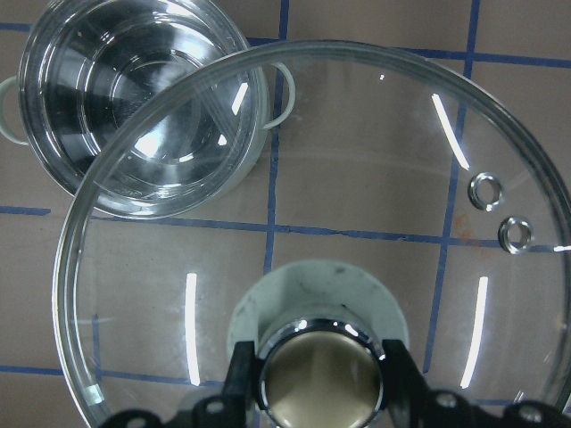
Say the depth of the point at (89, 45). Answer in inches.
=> Looks like 17.5 in.
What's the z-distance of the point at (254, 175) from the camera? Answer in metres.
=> Depth: 0.548 m.
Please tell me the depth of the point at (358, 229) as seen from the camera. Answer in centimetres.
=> It's 56.1 cm away.
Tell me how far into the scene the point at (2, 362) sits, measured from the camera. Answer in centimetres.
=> Looks like 60.6 cm.
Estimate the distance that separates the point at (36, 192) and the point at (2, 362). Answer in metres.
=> About 0.264 m, straight-line.
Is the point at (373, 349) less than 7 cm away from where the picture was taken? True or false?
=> False.
